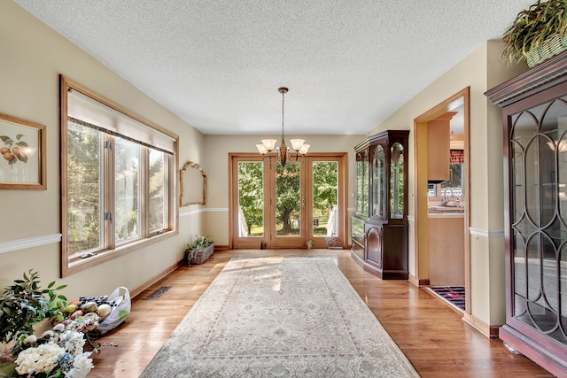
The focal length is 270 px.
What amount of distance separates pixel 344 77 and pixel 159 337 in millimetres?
3151

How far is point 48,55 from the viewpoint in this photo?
2088mm

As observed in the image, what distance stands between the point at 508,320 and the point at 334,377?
1.52 metres

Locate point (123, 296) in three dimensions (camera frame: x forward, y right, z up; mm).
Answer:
(2678, -1600, -1072)

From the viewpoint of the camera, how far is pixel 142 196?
3637mm

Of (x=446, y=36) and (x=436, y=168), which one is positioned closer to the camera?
(x=446, y=36)

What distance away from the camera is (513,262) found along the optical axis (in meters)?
2.12

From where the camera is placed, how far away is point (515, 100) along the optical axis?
2.06 metres

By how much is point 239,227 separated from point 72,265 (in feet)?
12.6

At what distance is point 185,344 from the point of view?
2.17m

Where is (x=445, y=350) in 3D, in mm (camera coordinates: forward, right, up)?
(2135, 1290, -1286)

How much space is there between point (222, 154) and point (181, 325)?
4046mm

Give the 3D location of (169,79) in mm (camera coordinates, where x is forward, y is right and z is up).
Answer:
(3033, -1290, 1245)

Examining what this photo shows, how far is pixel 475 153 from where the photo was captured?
250cm

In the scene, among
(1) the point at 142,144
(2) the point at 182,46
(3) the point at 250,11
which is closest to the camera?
(3) the point at 250,11

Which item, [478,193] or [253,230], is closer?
[478,193]

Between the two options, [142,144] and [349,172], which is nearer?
[142,144]

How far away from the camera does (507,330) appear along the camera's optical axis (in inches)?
83.6

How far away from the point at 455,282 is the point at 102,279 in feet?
13.9

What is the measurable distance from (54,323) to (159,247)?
1.83 metres

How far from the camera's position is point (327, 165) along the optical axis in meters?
6.05

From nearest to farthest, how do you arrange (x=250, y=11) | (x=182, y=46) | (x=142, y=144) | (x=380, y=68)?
(x=250, y=11), (x=182, y=46), (x=380, y=68), (x=142, y=144)

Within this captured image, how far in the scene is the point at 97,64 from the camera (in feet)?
8.60
